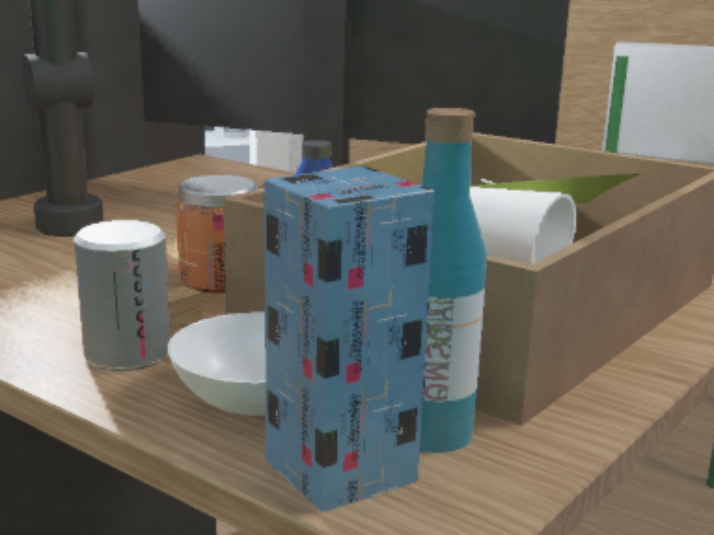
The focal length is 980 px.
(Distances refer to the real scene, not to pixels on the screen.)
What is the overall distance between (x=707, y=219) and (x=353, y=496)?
1.713ft

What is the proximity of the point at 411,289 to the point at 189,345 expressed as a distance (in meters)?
0.243

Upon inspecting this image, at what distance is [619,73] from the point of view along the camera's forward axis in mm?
2335

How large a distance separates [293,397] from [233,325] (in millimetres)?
196

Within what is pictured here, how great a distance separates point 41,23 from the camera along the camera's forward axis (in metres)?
1.078

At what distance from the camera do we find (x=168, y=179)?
141.5 centimetres

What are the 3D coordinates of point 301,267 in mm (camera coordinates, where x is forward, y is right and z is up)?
(578, -33, 0)

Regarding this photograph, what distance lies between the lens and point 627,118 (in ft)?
7.766

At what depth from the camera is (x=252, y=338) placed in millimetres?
799

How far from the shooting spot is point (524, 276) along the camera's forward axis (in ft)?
2.277

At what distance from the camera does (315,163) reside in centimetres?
99.6

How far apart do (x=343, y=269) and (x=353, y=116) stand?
719 millimetres

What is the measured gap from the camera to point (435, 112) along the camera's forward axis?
634mm

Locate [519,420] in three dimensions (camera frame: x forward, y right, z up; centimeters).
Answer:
(72.6, 11.8, -11.2)
